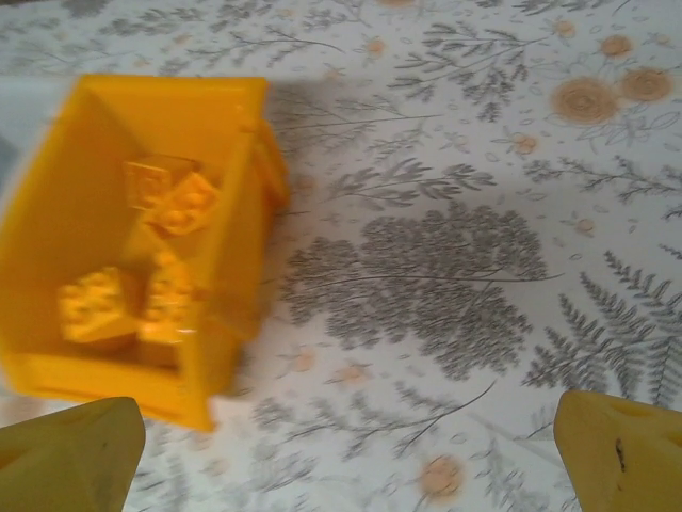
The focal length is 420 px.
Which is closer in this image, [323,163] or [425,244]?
[425,244]

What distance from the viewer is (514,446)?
20.4 cm

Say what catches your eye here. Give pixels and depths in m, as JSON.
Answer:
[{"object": "orange-yellow bin", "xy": [229, 309], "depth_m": 0.199}]

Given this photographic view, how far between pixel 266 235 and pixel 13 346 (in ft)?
0.467

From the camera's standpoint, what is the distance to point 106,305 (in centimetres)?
22.1

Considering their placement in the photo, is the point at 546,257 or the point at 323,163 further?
the point at 323,163

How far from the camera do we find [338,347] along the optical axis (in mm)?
237

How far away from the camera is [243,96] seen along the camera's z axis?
0.733 feet

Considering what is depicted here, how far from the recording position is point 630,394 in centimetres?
20.5

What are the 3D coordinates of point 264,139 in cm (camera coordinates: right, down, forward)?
(-4.2, -6.2, 22.1)

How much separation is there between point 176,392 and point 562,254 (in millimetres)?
220

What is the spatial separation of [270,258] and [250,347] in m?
0.057

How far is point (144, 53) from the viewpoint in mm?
366

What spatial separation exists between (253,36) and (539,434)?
35.8cm

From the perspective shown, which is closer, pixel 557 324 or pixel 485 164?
pixel 557 324

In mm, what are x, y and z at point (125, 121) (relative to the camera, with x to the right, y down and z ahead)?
(-136, -84, 257)

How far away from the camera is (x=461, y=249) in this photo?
24.9 centimetres

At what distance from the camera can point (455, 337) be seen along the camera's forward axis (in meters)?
0.229
